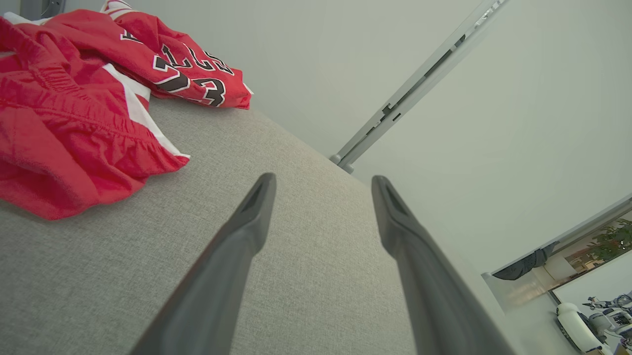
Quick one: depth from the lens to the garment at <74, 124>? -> Roughly 153 millimetres.
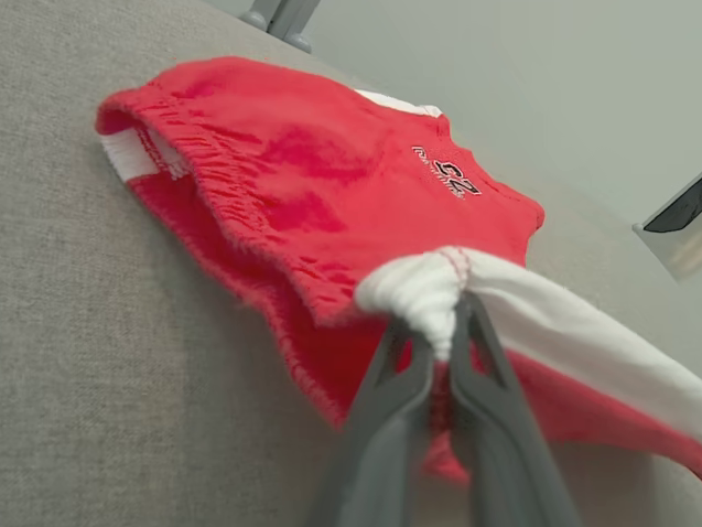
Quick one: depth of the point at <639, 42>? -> Roughly 921 millimetres.
